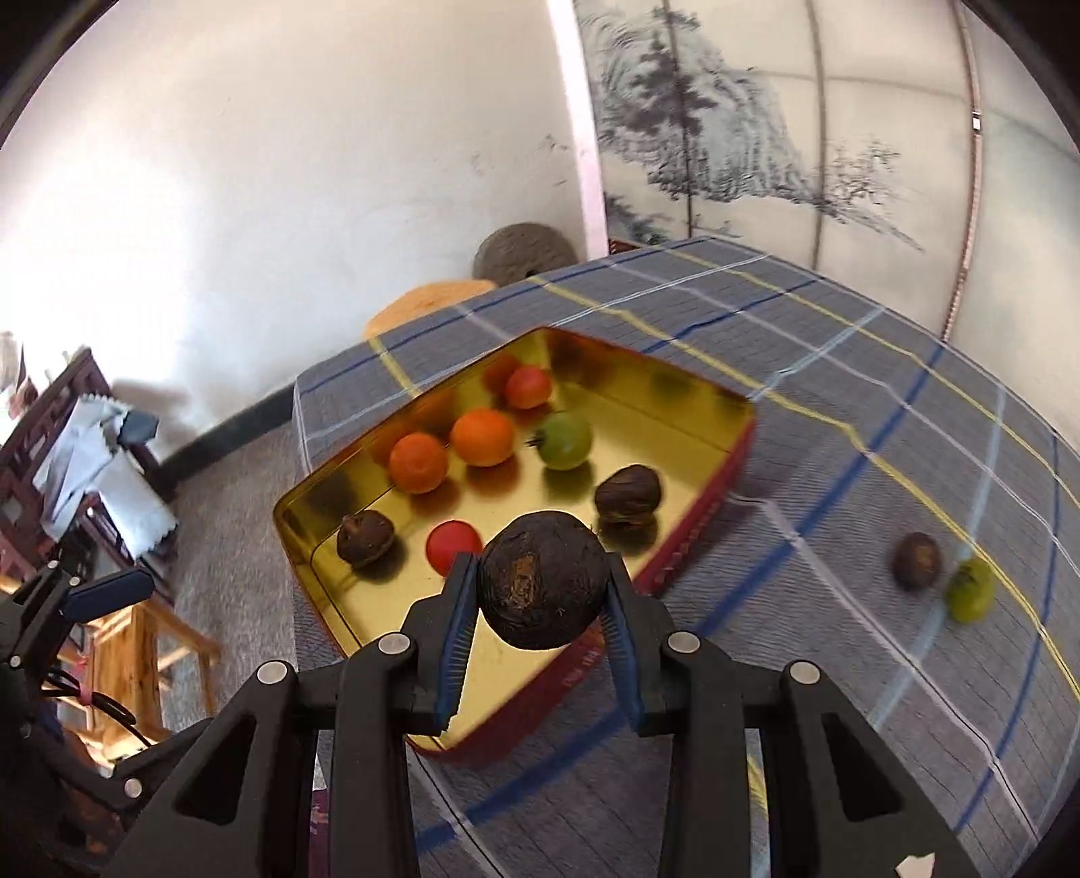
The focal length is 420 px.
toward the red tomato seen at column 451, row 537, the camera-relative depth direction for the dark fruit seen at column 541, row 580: farther
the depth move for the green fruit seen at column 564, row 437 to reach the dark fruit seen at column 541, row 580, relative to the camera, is closer
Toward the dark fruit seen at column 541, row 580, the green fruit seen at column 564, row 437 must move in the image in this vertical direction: down.
